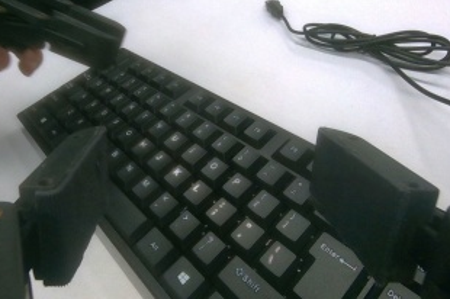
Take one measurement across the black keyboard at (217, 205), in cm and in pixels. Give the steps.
Real size ≈ 12.7 cm
Edge pixels: (134, 269), (304, 140)
Apparent size = √((304 - 134)² + (269 - 140)²) = 213 px
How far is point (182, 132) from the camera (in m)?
0.230
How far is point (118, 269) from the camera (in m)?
0.186
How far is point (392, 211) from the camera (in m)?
0.069
